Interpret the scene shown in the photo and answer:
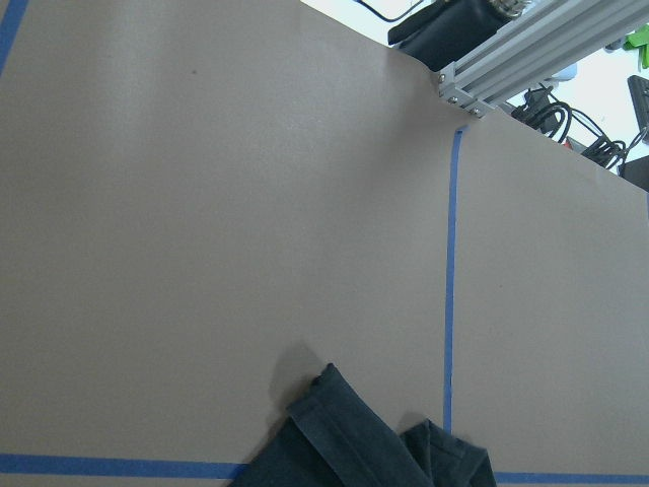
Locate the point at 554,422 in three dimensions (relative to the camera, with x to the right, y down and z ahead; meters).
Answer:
(0.240, 0.185, 0.493)

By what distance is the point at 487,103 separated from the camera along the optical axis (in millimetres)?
505

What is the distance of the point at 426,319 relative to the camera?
43.5 cm

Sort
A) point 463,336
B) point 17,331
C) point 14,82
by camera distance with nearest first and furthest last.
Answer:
point 17,331 → point 14,82 → point 463,336

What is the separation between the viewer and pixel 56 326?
287mm

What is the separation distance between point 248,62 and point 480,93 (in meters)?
0.244

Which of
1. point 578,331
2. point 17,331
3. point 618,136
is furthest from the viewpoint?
point 618,136

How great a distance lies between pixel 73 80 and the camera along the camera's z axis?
321mm

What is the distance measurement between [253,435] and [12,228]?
206 mm

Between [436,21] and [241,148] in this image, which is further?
[436,21]

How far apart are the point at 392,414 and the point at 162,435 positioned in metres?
0.185

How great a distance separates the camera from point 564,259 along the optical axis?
56.6 cm

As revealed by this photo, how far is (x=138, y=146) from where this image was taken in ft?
1.099

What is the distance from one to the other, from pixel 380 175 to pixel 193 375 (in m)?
0.244

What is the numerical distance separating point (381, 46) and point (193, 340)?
342mm

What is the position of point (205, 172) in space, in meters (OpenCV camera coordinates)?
(-0.091, -0.055, 0.357)

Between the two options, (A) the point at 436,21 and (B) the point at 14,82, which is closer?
(B) the point at 14,82

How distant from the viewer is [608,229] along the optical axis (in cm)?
63.3

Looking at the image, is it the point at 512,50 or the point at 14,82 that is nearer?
the point at 14,82

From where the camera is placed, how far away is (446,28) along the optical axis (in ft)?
1.584

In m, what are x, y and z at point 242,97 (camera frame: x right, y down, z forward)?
(-0.067, -0.121, 0.386)

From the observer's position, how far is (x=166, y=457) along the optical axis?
30.3 centimetres

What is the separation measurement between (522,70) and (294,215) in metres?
0.263
